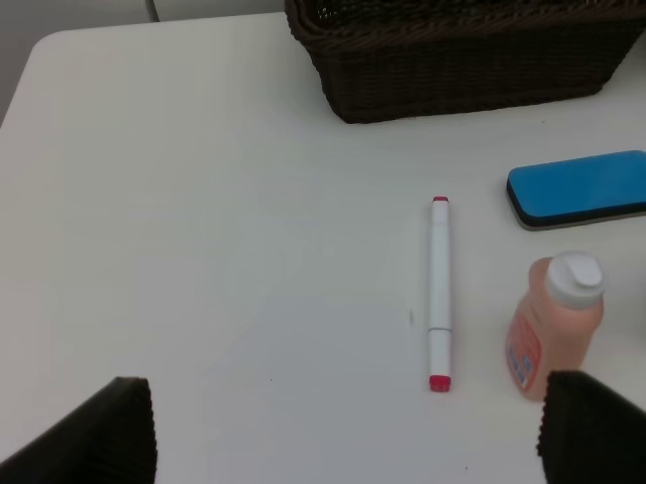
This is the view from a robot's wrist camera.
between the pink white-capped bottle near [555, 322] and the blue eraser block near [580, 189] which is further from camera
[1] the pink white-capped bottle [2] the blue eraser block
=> 2
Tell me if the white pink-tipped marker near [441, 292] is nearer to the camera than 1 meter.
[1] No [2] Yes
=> 2
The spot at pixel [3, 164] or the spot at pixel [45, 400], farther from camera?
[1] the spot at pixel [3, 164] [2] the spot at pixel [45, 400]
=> 1
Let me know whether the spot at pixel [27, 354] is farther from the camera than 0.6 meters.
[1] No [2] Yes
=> 1
